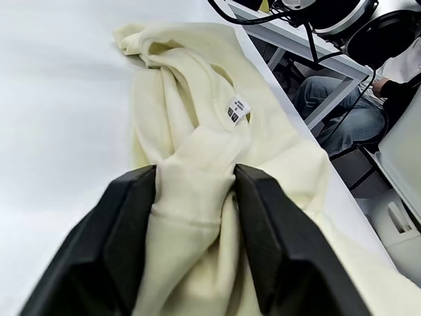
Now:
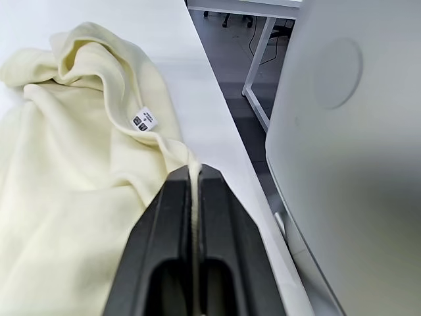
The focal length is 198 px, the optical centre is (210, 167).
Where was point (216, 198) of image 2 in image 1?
on the gripper
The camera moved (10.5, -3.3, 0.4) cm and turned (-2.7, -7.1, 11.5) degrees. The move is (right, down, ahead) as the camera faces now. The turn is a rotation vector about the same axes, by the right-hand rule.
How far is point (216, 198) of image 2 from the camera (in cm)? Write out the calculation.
Same point in image 1: it moves with the camera, so can't triangulate
Estimated depth ≈ 6.9 cm
